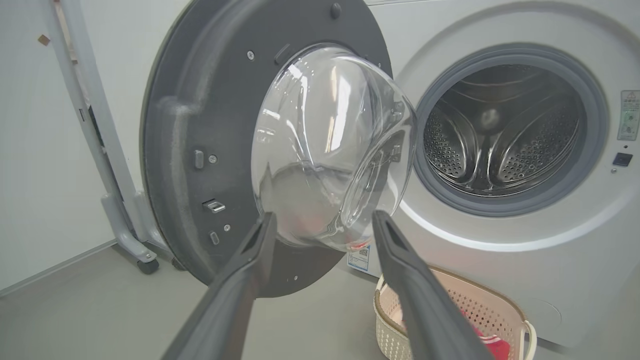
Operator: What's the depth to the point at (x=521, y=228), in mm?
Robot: It's roughly 490 mm from the lens.
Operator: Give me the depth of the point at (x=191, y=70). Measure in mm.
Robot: The camera is 159 mm from the point at (x=191, y=70).
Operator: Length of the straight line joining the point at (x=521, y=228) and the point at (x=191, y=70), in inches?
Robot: Around 24.3 in.
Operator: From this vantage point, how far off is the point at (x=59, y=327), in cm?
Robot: The point at (x=59, y=327) sits about 47.1 cm away.
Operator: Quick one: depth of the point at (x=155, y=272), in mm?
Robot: About 632 mm from the camera.
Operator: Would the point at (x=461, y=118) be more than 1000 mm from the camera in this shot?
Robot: No
